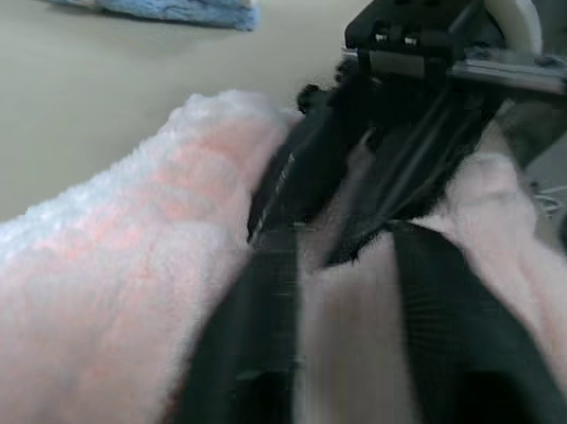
**Question:** Judging from the image, how far is the spot at 550,77 from the spot at 361,183? (in millimeters) No need to be exact. Digits only.
**Answer:** 60

**Question:** Distance of the spot at 550,77 from the lens? (in millimeters) No need to be exact. Digits only.
**Answer:** 115

**Question:** Let me know the depth of the spot at 455,191. (in millimeters) No need to be exact. Digits only.
**Answer:** 118

